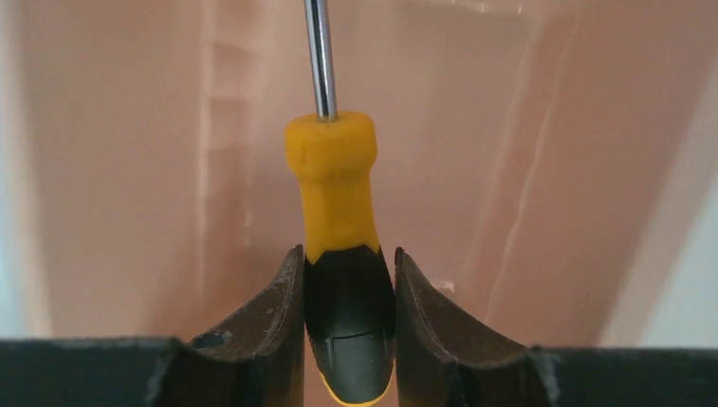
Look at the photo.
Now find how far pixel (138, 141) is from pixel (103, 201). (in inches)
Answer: approximately 1.3 inches
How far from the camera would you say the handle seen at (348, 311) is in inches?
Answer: approximately 4.7 inches
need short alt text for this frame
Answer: Gripper holding a yellow and black hand tool
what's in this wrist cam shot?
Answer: A yellow and black screwdriver-like tool with a metal shaft sits between two dark gripper fingers, with a blurry pinkish bin behind it.
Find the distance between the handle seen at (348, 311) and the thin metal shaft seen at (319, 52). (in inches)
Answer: approximately 2.9 inches
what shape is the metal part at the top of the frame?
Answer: Thin, straight rod
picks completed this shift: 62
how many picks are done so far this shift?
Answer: 62 picks are done so far this shift.
